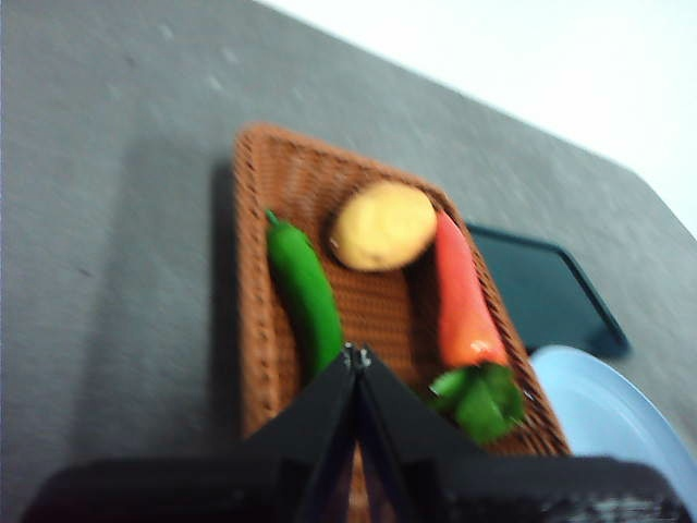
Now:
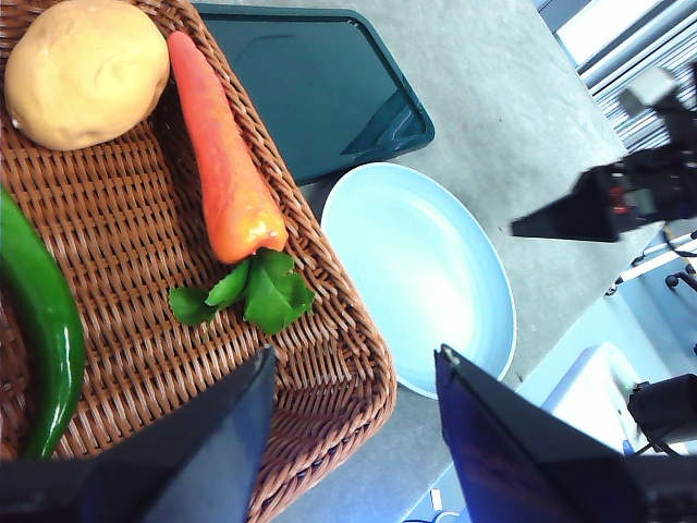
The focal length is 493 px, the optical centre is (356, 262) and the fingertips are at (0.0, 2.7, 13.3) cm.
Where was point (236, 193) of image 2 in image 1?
[471, 316]
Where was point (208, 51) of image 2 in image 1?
[461, 230]
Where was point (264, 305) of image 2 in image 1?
[477, 411]
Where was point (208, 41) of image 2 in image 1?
[461, 226]
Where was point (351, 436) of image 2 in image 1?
out of view
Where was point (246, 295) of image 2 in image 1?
[463, 400]
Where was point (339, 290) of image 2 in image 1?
[545, 421]
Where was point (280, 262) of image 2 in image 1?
[498, 374]
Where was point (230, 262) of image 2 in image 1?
[456, 365]
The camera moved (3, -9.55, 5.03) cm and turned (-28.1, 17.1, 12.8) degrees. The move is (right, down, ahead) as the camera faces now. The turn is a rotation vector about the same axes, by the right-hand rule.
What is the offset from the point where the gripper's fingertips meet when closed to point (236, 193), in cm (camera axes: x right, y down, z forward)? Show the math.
In image 1: (471, 316)
Lens distortion: small
With the camera's turn undone = (471, 316) rotated by (28.1, -17.1, -12.8) degrees = (304, 54)
Disparity in y = 54 - 193 = -139 px
Pixels from centre = 54 - 262 = -208 px
Depth = (focal length * move down - pixels from centre * move ahead) / disparity = (493 * (-9.55) - (-208) * 5.03) / (-139) = (-4708.15 - (-1046.24)) / (-139) = -3661.91 / (-139) = 26.3 cm
Right of the camera = (x - centre x) * depth / focal length = (236 - 356) * 26.3 / 493 = -6.4 cm
Down from the camera = (y - centre y) * depth / focal length = (193 - 262) * 26.3 / 493 = -3.7 cm
Offset = (right, down, depth) - fingertips = (-6.4, -3.7, 26.3) - (0.0, 2.7, 13.3) = (-6.4, -6.4, 13.0) cm
If I closed now, would that point be between the fingertips? no
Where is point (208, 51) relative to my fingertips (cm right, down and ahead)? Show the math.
In image 1: (461, 230)
Lens distortion: small
With the camera's turn undone = (461, 230) rotated by (28.1, -17.1, -12.8) degrees = (274, -51)
Disparity in y = -51 - 51 = -102 px
Pixels from centre = -51 - 262 = -313 px
Depth = (focal length * move down - pixels from centre * move ahead) / disparity = (493 * (-9.55) - (-313) * 5.03) / (-102) = (-4708.15 - (-1574.39)) / (-102) = -3133.76 / (-102) = 30.7 cm
Right of the camera: about -9.2 cm
Down from the camera: about -13.0 cm
Offset = (right, down, depth) - fingertips = (-9.2, -13.0, 30.7) - (0.0, 2.7, 13.3) = (-9.2, -15.7, 17.4) cm
If I closed now, would that point be between the fingertips? no
